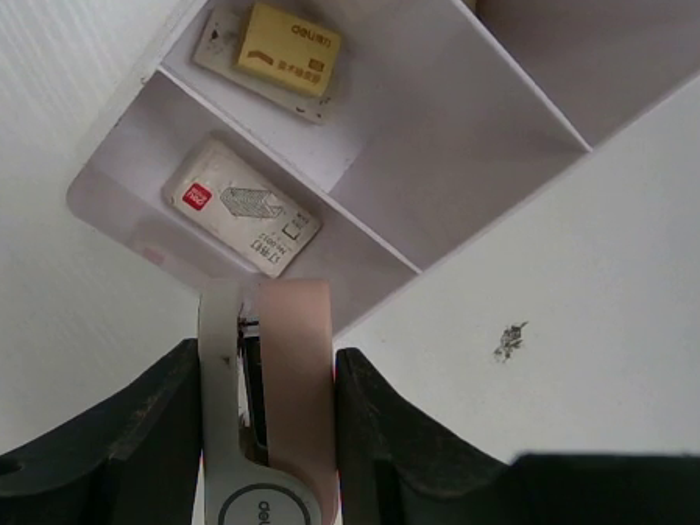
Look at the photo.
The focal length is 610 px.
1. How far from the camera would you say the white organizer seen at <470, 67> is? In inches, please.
approximately 6.2 inches
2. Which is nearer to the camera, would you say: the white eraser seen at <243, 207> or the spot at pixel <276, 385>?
the spot at pixel <276, 385>
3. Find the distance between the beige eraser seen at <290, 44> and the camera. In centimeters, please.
approximately 20.6 centimeters
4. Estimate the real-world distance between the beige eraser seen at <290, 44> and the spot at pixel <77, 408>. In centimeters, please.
approximately 17.4 centimeters
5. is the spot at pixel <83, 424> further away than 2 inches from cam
yes
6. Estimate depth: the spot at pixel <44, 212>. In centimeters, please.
approximately 22.1 centimeters
